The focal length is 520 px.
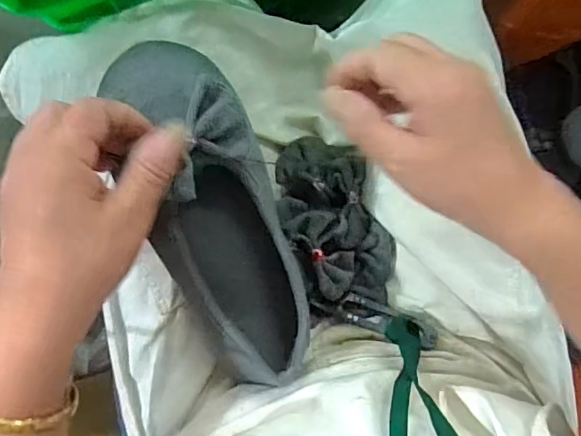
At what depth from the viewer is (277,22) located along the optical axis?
1.335ft

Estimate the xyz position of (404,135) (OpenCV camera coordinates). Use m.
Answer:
(0.060, -0.044, 0.273)

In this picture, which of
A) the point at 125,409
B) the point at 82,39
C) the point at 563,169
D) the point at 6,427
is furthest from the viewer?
the point at 563,169

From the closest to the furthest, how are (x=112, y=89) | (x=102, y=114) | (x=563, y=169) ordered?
(x=102, y=114)
(x=112, y=89)
(x=563, y=169)

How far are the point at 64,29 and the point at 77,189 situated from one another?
18.3 cm

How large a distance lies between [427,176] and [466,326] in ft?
0.54

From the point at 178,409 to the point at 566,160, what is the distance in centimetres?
57.2

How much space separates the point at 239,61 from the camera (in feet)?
1.24

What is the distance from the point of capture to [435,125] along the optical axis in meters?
0.26

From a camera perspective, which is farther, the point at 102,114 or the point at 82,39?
the point at 82,39

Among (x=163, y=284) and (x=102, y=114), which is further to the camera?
(x=163, y=284)

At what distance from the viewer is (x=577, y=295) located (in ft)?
0.94

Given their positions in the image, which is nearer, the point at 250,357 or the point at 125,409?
the point at 250,357

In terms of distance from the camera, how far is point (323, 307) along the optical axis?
15.84 inches

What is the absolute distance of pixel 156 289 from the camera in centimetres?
37.5

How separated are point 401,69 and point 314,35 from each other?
7.20 inches

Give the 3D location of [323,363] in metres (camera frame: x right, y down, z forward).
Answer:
(0.023, 0.101, 0.357)

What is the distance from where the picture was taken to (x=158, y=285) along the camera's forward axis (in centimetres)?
37.4

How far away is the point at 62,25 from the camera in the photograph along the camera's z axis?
37.4 centimetres

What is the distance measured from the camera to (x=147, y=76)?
319mm

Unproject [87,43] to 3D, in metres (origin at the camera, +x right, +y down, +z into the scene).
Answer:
(-0.142, -0.122, 0.362)

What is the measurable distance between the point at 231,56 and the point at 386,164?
6.20 inches

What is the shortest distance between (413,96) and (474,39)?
0.560 ft
